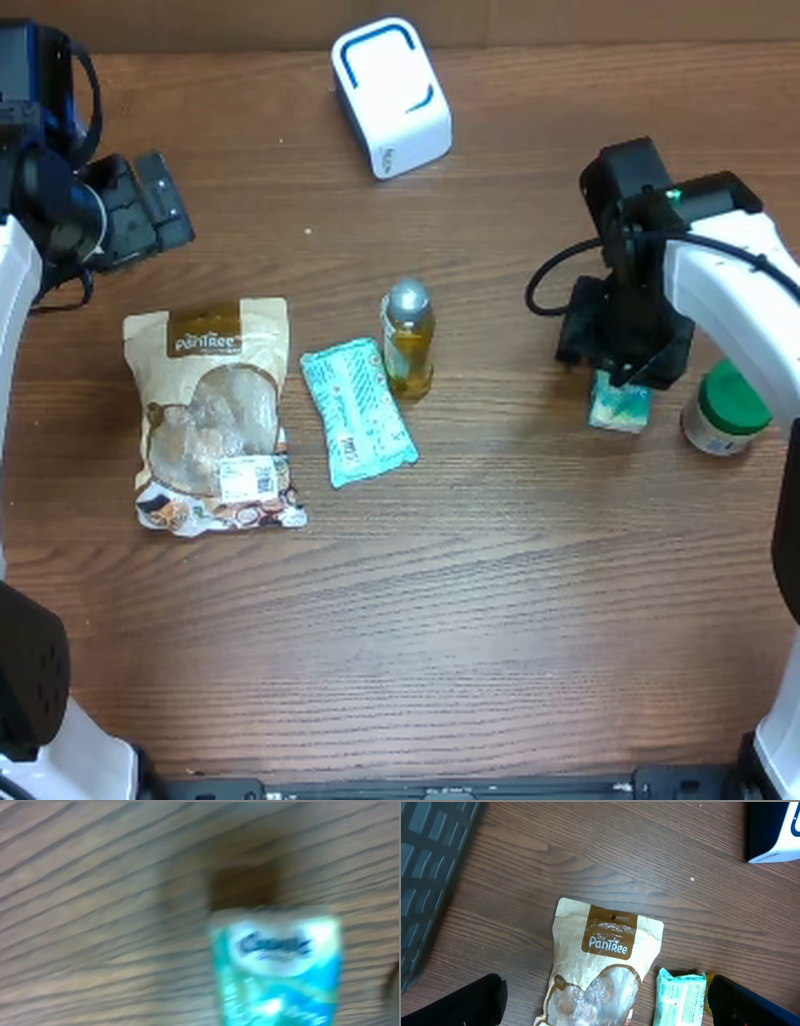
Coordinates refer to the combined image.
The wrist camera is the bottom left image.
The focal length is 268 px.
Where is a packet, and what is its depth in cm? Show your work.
Position in the image: (275, 990)
Opposite edges: (218, 988), (338, 980)
Span in pixels = √((338 − 218)² + (988 − 980)²) = 120 px
Actual span ≈ 4.9 cm
Distance = focal length × actual span ÷ span in pixels = 268 × 4.9 ÷ 120 = 10.9 cm
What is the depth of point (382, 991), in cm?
14.0
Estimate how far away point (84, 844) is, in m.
0.119
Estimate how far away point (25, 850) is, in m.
0.121
